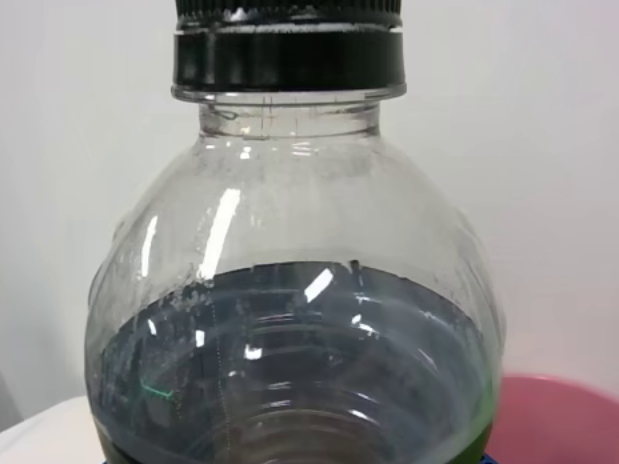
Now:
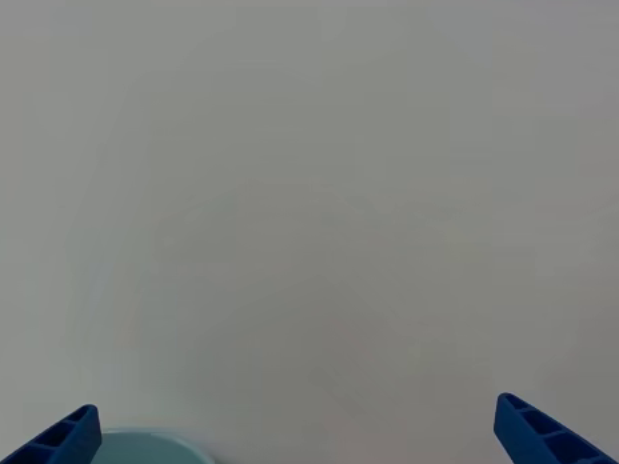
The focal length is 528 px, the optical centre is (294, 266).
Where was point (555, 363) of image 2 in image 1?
out of view
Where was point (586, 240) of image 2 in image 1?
out of view
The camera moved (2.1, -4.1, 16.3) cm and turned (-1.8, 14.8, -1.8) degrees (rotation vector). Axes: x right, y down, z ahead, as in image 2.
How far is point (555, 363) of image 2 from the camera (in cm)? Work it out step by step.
Same point in image 1: out of view, so can't triangulate
Depth by eye ≈ 22.8 cm
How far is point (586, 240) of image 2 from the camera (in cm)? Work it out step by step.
Same point in image 1: out of view, so can't triangulate
Depth by eye ≈ 20.8 cm
